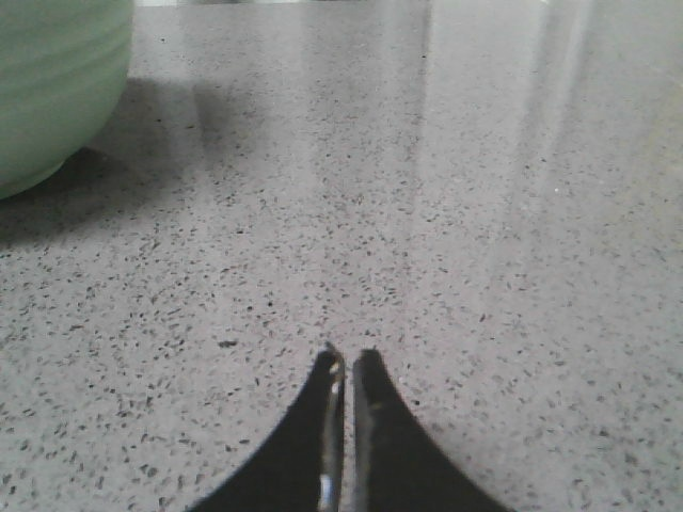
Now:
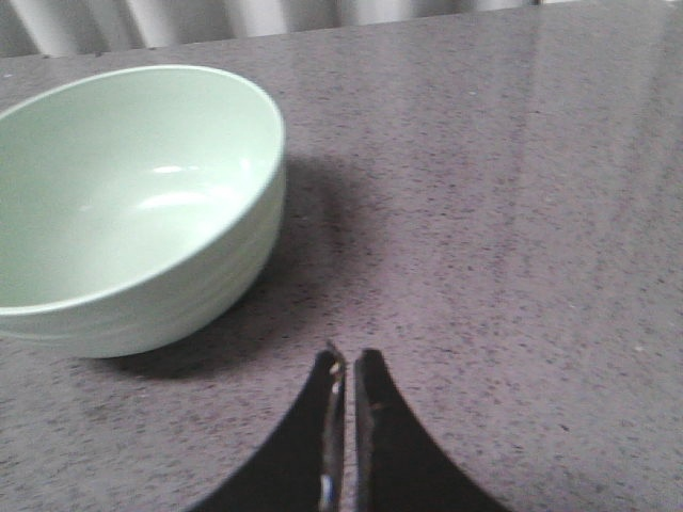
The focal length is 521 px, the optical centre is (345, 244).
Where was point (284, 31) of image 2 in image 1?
[175, 4]
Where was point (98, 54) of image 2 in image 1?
out of view
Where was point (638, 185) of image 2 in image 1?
[523, 100]
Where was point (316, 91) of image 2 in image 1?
[200, 39]
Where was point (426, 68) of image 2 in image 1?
[318, 29]
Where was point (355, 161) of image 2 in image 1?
[235, 84]
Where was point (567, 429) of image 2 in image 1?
[451, 273]
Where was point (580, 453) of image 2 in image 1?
[465, 292]
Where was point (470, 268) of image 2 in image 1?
[350, 156]
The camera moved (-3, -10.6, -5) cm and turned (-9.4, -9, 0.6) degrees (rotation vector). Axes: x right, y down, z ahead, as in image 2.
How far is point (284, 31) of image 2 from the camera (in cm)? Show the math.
Match in image 1: (175, 4)
Lens distortion: small
With the camera's turn undone = (175, 4) rotated by (9.4, 9, -0.6) degrees = (247, -95)
Parallax in y = -95 − 31 = -126 px
Pixels from centre = -95 − 244 = -339 px
Depth = (focal length × move down − pixels from centre × move ahead) / parallax = (521 × (-10.6) − (-339) × (-5)) / (-126) = (-5522.6 − 1695) / (-126) = -7217.6 / (-126) = 57.3 cm
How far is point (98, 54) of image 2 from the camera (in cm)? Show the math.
Match in image 1: out of view, so can't triangulate
Estimated depth ≈ 59.1 cm
